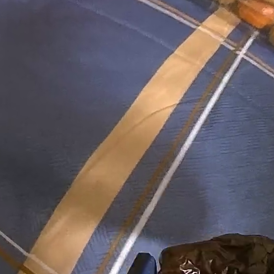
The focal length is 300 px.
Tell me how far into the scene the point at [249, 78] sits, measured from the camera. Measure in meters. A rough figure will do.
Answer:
That's 0.23 m.
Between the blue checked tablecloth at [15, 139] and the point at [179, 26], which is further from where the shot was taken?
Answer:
The point at [179, 26] is further.
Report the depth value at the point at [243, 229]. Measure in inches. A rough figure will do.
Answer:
Roughly 7 in.
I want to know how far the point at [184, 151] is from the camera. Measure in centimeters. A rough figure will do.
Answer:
The camera is 19 cm from the point at [184, 151].
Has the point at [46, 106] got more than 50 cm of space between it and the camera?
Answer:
no
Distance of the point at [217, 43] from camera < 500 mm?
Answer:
yes
